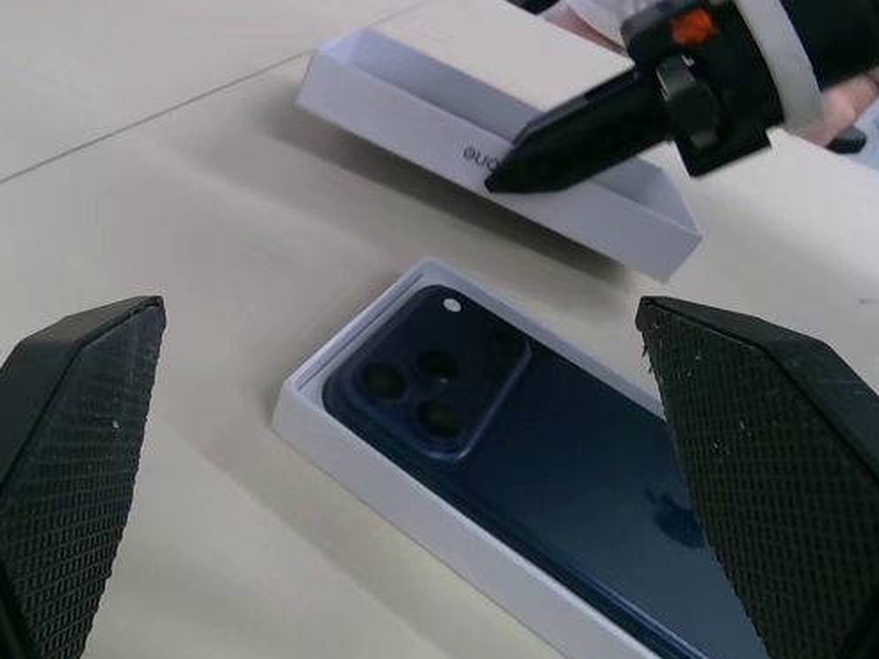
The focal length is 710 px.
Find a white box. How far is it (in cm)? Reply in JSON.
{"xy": [381, 89], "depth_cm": 29.1}
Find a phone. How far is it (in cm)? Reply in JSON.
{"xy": [543, 455], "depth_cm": 19.7}
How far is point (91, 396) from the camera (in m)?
0.076
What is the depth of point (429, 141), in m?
0.292
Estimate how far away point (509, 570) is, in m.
0.172
